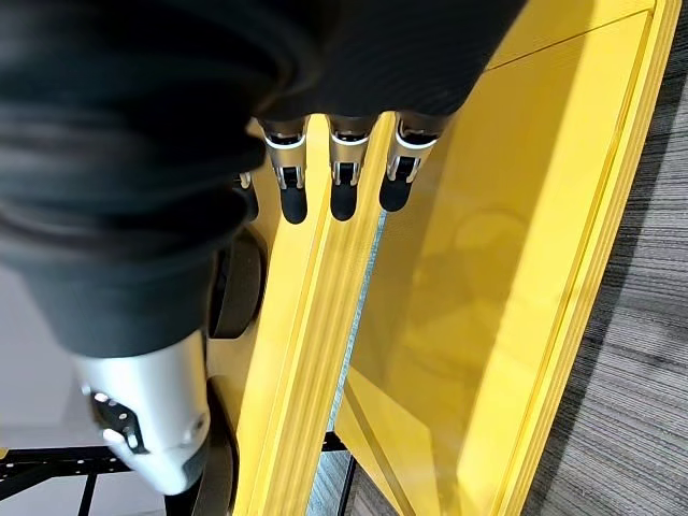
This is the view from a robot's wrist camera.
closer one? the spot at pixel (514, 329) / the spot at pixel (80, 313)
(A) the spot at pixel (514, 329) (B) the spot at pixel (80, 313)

B

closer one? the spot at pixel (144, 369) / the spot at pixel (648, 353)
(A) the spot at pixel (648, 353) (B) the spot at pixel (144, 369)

B

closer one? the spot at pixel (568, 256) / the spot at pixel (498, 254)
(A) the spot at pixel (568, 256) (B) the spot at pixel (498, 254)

A

